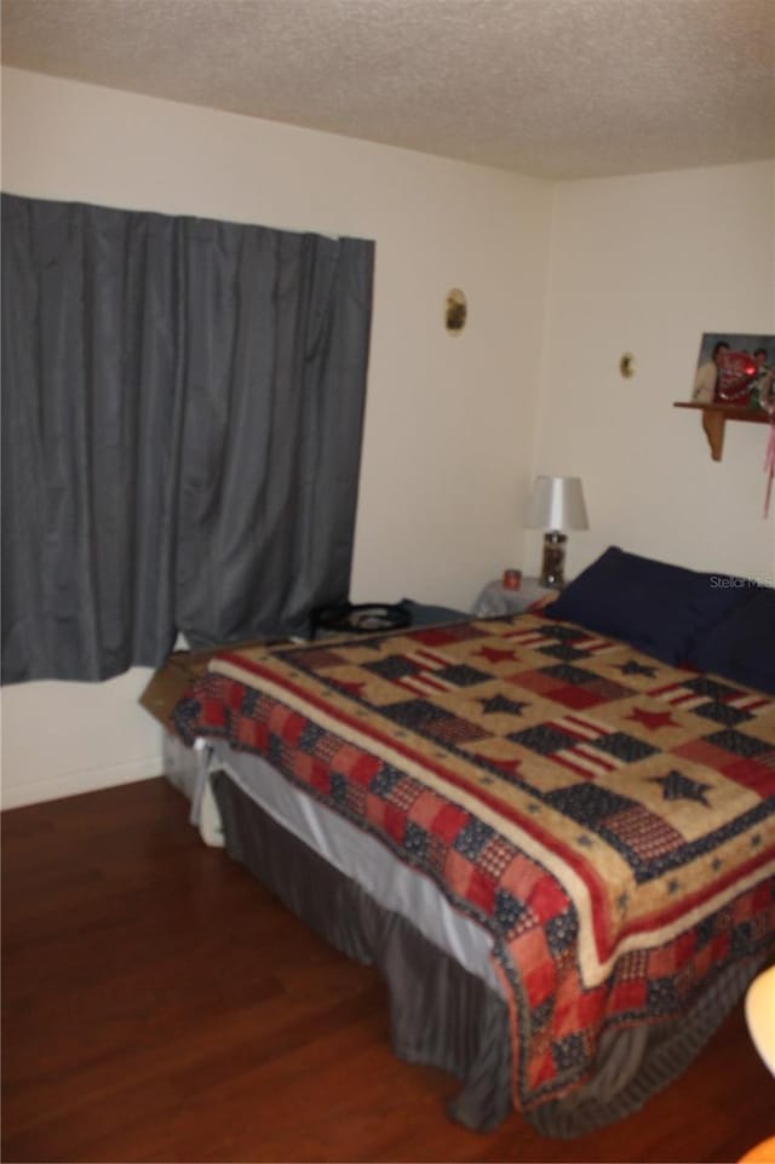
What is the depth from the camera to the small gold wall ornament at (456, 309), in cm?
413.7
